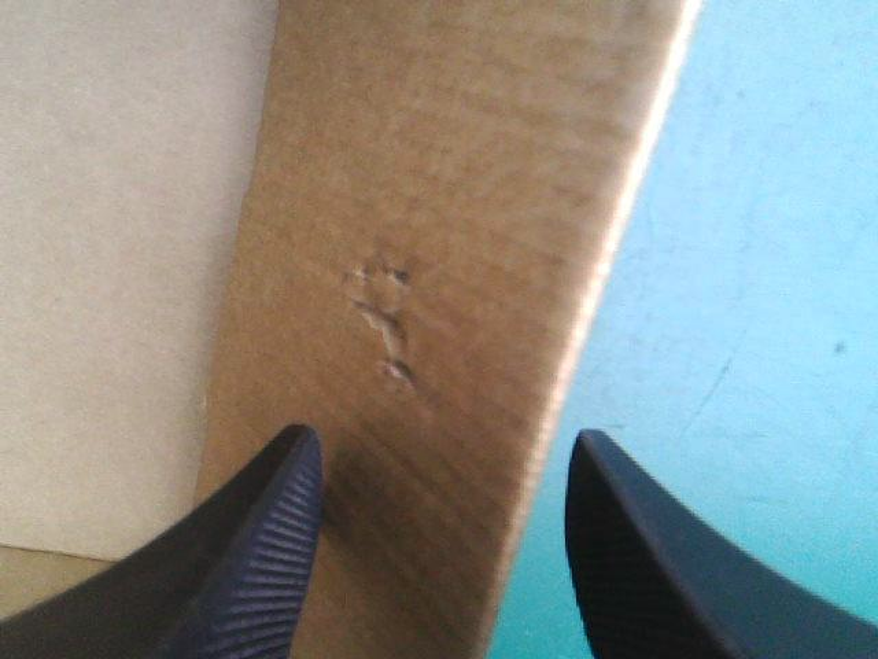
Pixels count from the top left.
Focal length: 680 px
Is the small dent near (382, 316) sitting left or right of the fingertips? left
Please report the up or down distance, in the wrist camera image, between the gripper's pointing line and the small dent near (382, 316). up by 1.1in
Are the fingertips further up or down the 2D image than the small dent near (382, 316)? down
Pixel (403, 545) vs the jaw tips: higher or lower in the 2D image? lower
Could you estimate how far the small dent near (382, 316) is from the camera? 4.6in
